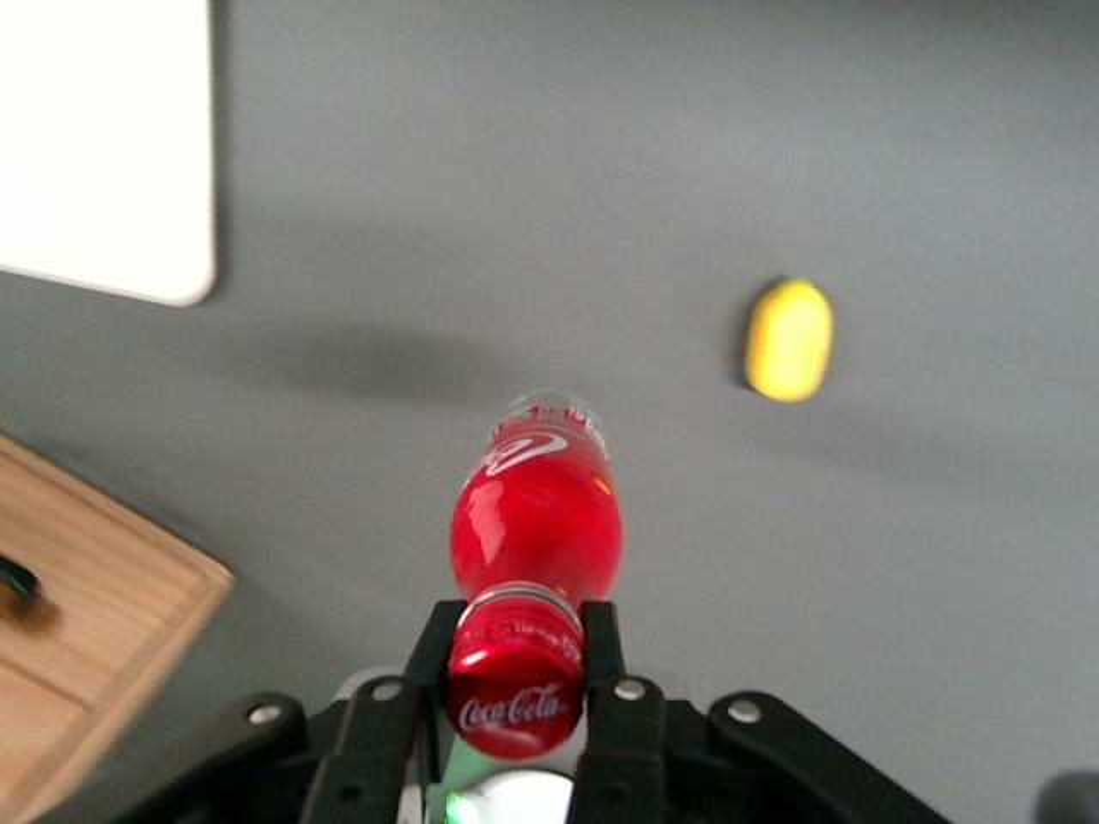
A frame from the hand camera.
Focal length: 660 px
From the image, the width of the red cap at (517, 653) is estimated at 0.024 meters.
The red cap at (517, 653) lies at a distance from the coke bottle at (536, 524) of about 0.052 meters.
